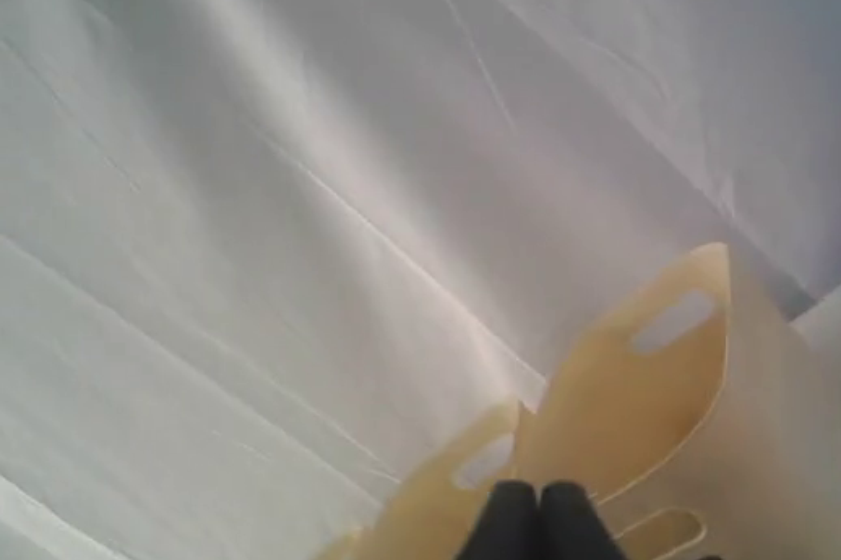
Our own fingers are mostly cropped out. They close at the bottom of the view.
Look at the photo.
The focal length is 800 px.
> what sideways move puts the gripper in line with the square bin at column 763, row 461?
right 122 millimetres
> Looking down the gripper's axis, how far ahead of the tips is the square bin at column 763, row 461?
roughly 236 millimetres
